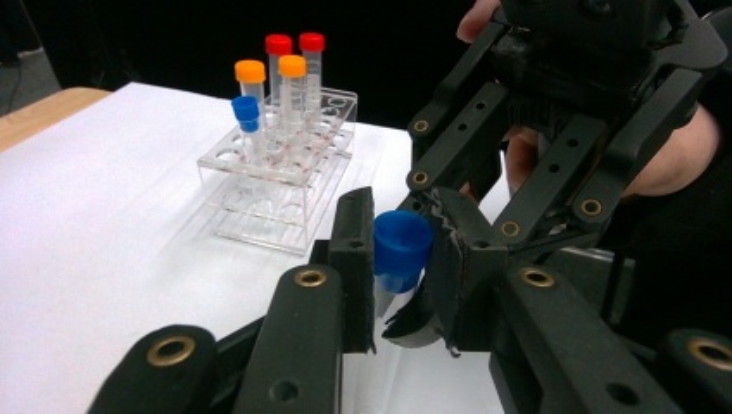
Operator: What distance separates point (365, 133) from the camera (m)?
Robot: ~0.458 meters
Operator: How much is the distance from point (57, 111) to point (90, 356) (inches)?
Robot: ~15.6 inches
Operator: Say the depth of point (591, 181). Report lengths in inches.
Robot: ~4.2 inches
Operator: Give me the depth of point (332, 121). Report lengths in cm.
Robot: ~33.2 centimeters
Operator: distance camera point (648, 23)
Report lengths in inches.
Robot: ~4.0 inches
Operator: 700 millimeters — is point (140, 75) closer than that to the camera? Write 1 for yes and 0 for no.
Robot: 0
